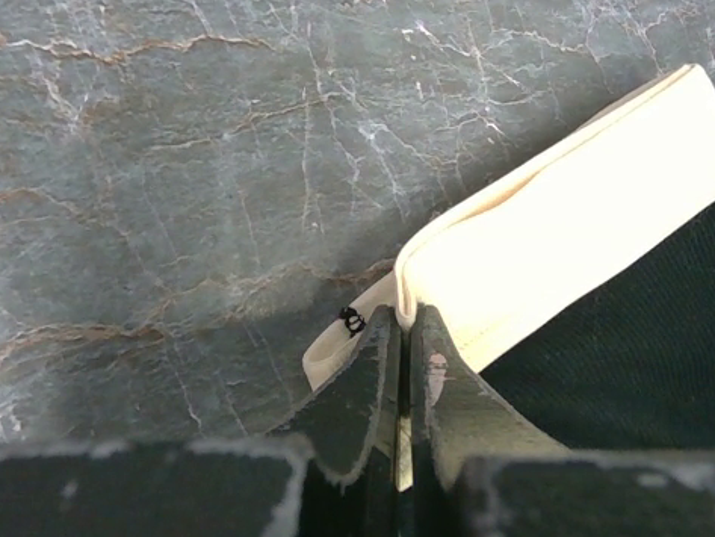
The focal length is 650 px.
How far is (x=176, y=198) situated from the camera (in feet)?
0.445

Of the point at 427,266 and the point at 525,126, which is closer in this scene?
the point at 427,266

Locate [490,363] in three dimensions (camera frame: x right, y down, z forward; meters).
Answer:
(0.034, 0.024, 0.165)

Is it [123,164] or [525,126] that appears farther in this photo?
[525,126]

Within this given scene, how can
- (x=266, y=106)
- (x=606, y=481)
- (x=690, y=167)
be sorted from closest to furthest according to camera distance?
(x=606, y=481) < (x=266, y=106) < (x=690, y=167)

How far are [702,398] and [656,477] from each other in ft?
0.618

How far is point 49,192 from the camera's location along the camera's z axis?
126mm

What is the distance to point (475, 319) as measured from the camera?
15.4 centimetres

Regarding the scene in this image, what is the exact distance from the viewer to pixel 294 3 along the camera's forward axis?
0.146 meters

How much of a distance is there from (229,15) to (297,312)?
6.5 cm

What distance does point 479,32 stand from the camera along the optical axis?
0.546ft

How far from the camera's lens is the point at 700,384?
0.193 meters

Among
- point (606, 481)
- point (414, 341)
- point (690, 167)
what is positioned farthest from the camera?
point (690, 167)

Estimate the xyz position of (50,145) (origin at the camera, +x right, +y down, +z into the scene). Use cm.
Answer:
(-5.7, -2.3, 12.6)

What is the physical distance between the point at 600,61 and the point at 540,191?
2.28 inches

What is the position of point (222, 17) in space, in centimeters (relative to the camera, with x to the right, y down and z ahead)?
(-2.8, -5.3, 13.9)

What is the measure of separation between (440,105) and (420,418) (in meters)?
0.097

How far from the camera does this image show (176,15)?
13.5 cm

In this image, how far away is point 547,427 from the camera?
0.562 ft

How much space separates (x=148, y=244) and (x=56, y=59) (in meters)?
0.038

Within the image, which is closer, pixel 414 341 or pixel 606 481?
pixel 606 481

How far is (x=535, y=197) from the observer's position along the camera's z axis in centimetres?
15.5
